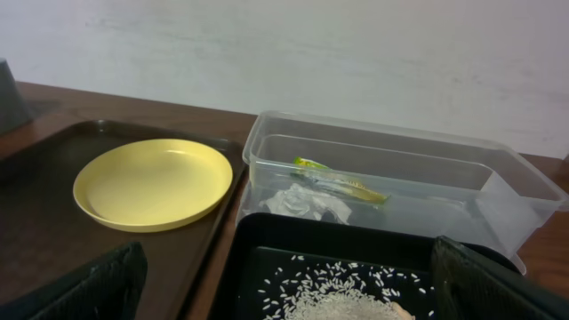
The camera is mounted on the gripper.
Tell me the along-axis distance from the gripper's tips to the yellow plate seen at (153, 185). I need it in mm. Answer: 254 millimeters
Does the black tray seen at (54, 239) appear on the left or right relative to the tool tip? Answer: left
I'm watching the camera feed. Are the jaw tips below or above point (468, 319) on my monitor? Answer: above
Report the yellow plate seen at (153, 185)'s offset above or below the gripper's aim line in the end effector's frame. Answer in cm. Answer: 11.6 centimeters down
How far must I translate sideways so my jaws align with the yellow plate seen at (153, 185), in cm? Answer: 17.0 centimeters to the left
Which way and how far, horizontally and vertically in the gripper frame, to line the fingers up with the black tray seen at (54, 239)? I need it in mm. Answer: 232 millimeters to the left, 124 millimeters down
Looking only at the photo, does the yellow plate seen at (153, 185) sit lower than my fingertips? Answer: no
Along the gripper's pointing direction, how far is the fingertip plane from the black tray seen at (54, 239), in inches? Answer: 6.2 inches
